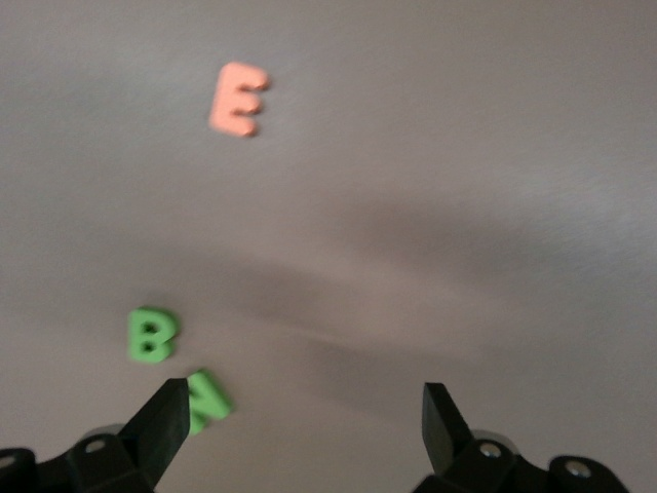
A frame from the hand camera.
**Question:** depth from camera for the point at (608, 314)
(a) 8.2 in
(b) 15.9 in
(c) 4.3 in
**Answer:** (a) 8.2 in

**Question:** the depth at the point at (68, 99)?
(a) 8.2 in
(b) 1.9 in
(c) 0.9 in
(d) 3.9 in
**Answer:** (a) 8.2 in

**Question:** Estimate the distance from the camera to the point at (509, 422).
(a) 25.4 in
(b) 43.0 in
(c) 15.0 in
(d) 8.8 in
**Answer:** (d) 8.8 in

